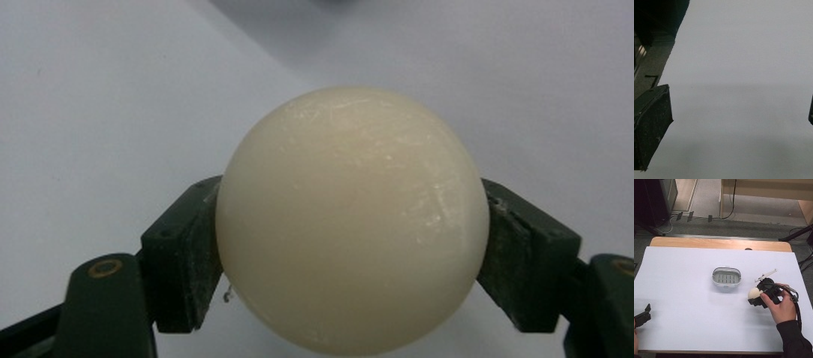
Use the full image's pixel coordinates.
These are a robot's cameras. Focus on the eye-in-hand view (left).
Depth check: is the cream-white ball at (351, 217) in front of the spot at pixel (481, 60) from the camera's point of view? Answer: Yes.
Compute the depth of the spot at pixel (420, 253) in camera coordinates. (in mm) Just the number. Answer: 71
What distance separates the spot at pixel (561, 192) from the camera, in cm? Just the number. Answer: 13.4
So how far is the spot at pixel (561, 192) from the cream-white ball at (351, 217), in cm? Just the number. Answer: 11.3
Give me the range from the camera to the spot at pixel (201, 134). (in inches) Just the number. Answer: 6.1
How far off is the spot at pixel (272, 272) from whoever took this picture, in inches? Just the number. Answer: 3.0
